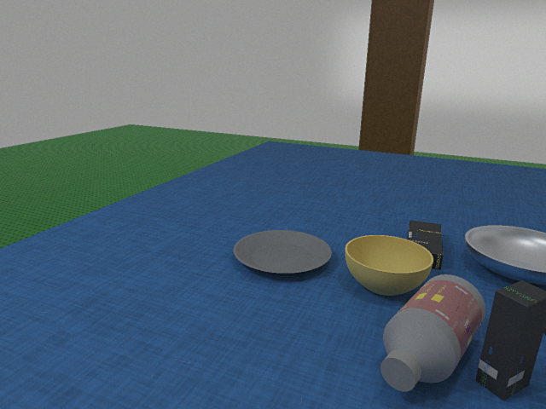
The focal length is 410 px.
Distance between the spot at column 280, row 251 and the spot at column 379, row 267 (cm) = 14.6
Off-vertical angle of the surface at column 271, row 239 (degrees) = 65
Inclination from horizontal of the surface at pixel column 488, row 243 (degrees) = 37
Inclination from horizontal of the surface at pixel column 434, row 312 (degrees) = 9
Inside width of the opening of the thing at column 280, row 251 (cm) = 13.5
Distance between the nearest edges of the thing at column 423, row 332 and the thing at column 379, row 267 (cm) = 2.0
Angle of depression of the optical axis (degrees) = 20
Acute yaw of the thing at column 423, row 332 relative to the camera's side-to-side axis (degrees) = 50
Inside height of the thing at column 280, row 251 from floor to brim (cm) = 1.2
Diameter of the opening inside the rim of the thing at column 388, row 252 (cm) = 10.3
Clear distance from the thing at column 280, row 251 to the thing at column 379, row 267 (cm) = 3.0
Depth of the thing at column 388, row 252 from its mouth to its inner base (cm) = 4.5
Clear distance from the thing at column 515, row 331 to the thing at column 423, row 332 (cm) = 1.2
